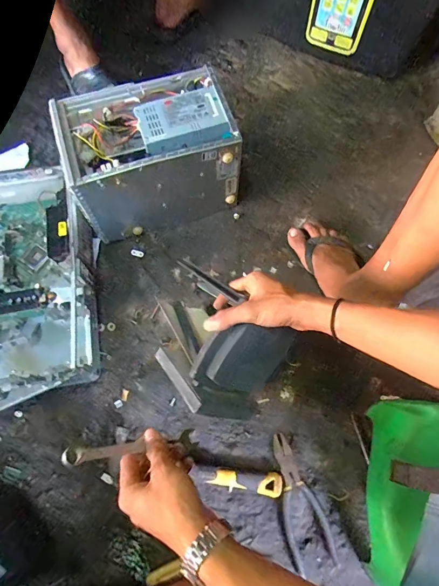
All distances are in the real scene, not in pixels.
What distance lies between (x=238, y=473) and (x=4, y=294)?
1.728 feet

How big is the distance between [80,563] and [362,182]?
853mm

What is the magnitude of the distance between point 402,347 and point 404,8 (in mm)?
741

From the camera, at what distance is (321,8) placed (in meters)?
0.800

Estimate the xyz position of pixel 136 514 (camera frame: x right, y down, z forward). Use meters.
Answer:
(-0.084, 0.224, 0.383)

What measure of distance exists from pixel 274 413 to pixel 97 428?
0.985 ft

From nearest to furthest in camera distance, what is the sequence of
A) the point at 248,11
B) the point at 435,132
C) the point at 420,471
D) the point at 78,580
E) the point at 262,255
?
the point at 420,471 → the point at 78,580 → the point at 262,255 → the point at 435,132 → the point at 248,11

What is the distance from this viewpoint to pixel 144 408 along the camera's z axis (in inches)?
25.63

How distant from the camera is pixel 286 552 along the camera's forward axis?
0.576 meters

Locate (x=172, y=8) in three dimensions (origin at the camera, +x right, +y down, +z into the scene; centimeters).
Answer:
(-10.9, -66.5, 88.6)

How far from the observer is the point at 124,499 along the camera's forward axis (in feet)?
1.281

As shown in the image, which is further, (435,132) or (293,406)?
(435,132)

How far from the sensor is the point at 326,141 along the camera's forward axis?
2.737 feet

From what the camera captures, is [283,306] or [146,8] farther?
[146,8]

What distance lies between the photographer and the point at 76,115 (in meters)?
0.646

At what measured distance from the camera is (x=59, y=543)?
56.4 centimetres

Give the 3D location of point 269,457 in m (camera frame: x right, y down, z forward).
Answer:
(0.083, 0.274, 0.629)

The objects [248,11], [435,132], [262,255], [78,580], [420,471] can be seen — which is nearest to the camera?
[420,471]

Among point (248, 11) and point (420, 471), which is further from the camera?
point (248, 11)

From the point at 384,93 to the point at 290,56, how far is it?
23.9cm

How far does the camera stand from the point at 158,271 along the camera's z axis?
733 millimetres

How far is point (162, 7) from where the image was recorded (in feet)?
2.914

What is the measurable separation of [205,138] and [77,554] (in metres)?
0.671
